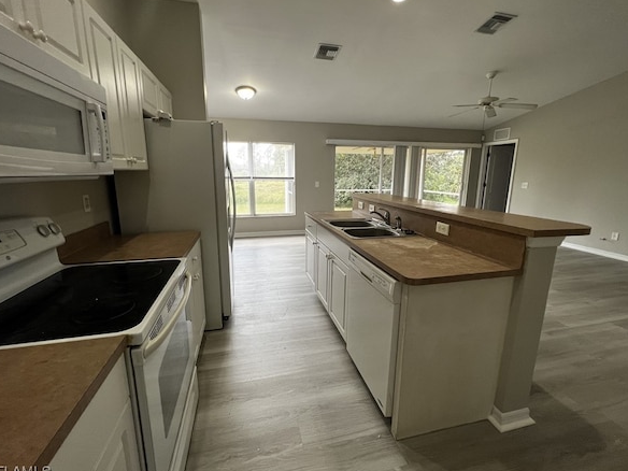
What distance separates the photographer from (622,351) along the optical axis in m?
2.24

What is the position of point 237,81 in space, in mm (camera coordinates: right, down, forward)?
(-1138, -2287, 4071)

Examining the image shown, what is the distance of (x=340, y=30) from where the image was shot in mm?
3083

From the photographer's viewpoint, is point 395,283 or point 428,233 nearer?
point 395,283

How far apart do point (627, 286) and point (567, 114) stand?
349 cm

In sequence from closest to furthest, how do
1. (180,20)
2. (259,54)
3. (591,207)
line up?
(180,20)
(259,54)
(591,207)

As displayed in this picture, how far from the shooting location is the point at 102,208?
2099 millimetres

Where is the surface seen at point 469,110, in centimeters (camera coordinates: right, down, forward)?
(316, -255, 562)

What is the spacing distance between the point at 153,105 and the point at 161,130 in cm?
37

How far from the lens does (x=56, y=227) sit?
138 centimetres

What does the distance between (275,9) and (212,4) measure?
0.61 meters

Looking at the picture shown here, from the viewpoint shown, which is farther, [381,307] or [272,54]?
[272,54]

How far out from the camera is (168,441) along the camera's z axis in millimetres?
1103

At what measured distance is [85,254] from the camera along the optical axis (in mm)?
1659

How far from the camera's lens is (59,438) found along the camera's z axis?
53 cm

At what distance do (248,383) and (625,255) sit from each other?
6112 mm

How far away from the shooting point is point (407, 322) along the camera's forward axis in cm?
134

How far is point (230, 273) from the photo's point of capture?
262 cm

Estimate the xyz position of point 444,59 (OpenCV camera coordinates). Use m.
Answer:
(1.79, -2.41, 3.77)

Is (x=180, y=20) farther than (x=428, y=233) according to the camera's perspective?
Yes

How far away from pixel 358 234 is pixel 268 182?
12.7 feet

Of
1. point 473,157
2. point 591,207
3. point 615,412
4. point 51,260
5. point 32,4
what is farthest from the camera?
point 473,157

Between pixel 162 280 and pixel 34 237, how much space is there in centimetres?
59
